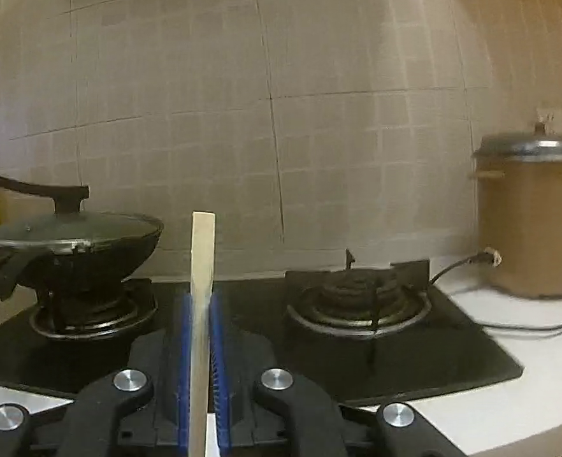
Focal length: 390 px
the surface at (176, 29) distance from the surface at (22, 90): 43 cm.
far object the surface at (404, 39) vs the surface at (502, 278): The surface at (404, 39).
spatial distance the surface at (452, 227) to the surface at (502, 278): 28 cm.
